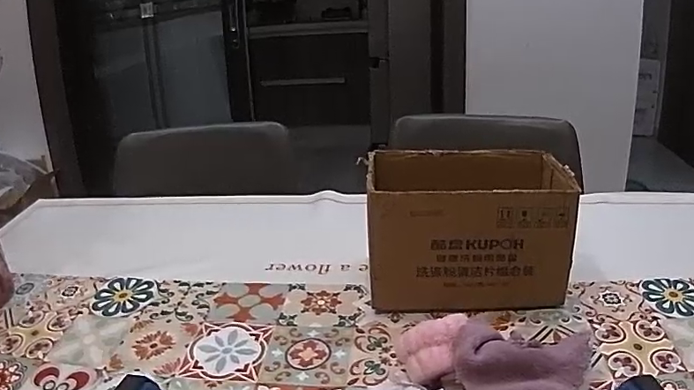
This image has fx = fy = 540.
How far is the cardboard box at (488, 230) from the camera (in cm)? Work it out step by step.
Physical size ≈ 22.8 cm
Edges: (368, 230), (575, 230)
Apparent size = 575 - 368 = 207 px
Depth = focal length * physical size / apparent size = 540 * 22.8 / 207 = 59.5 cm
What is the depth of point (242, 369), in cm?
54.1
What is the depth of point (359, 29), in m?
3.429
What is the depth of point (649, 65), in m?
3.479
